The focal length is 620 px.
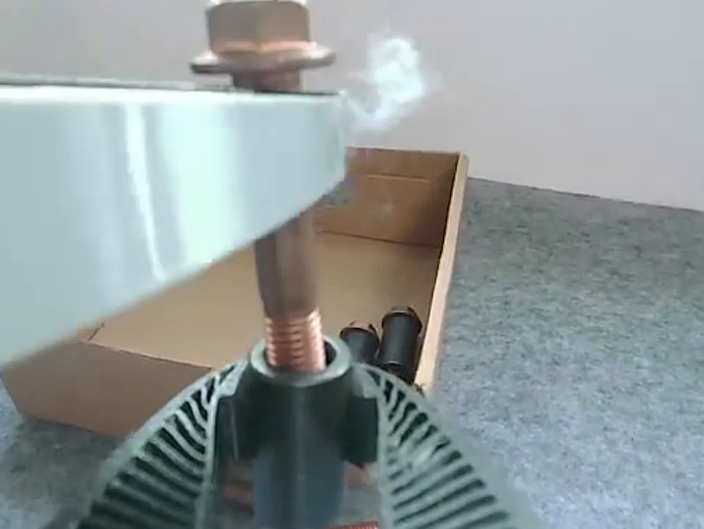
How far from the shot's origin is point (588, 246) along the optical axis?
1.259ft

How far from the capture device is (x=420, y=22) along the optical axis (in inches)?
15.88

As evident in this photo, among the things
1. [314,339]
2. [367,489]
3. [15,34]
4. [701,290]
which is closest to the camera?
[314,339]

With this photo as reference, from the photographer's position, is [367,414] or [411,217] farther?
[411,217]

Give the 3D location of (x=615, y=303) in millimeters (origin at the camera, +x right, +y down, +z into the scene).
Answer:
(146, 21, 341)

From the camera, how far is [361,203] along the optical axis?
14.95 inches

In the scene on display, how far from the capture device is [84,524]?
0.082m

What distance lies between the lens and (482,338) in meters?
0.323

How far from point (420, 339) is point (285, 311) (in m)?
0.209

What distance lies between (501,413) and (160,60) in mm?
372

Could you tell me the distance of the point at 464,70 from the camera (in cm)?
41.1

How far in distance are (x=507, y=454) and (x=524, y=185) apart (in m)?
0.232

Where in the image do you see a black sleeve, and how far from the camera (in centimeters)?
(292,420), 10.8 centimeters

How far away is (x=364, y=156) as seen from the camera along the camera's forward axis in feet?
1.180

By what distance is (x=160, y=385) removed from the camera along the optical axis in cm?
24.1

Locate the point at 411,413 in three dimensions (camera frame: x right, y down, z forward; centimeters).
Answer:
(1.0, 2.5, 10.6)

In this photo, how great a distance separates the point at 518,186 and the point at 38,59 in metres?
0.403

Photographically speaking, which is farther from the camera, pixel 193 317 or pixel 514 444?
pixel 193 317
